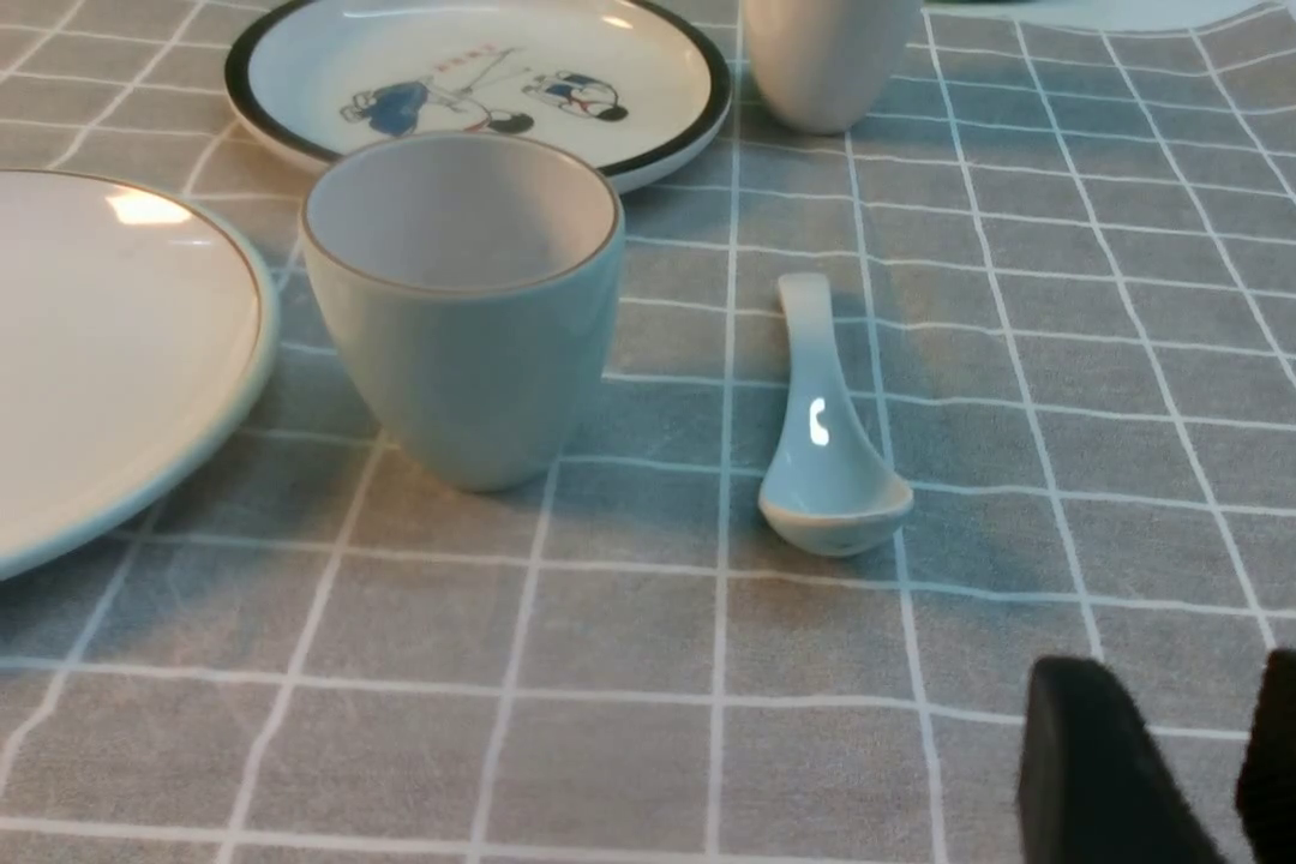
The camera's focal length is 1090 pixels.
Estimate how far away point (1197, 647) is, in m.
0.288
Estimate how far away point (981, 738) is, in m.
0.259
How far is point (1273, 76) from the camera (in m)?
0.552
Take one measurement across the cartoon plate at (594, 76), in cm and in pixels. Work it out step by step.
Actual size ≈ 18.3 cm
Edge pixels: (229, 96), (730, 96)
Size in the image = 730 - 229 = 501 px
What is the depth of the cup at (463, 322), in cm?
28.3
